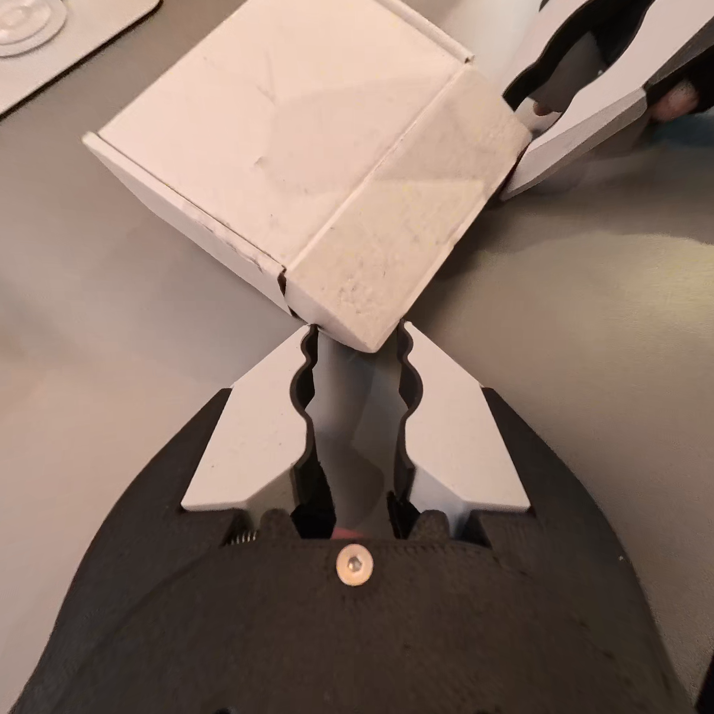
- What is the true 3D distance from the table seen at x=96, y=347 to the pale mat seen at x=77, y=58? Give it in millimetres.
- Best guess: 281 mm.
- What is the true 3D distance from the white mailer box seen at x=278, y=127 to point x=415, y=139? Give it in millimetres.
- Best guess: 63 mm.
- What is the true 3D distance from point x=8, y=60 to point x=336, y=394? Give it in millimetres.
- Best guess: 425 mm.
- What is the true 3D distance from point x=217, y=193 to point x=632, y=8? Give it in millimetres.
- Best guess: 218 mm.
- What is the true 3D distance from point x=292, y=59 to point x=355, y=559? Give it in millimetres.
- Best guess: 197 mm.
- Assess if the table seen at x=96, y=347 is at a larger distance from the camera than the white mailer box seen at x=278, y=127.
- Yes
